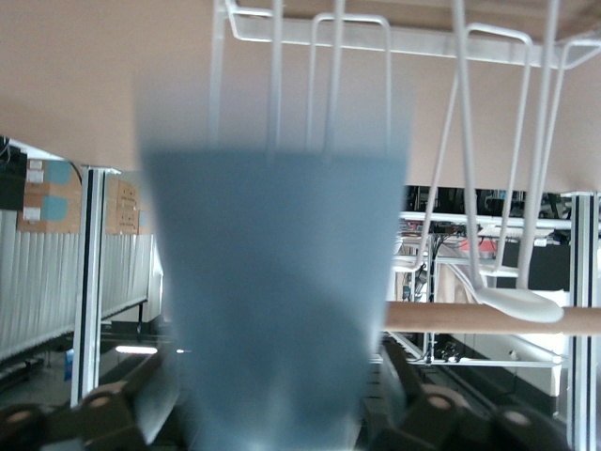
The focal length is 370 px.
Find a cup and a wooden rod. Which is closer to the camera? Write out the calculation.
Cup: pixel (272, 292), depth ≈ 10.8 cm
Wooden rod: pixel (469, 318), depth ≈ 16.1 cm
Comparison: 10.8 < 16.1
Closer: cup
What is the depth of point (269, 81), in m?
0.300
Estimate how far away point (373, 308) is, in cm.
11.8
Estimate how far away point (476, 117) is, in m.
0.392
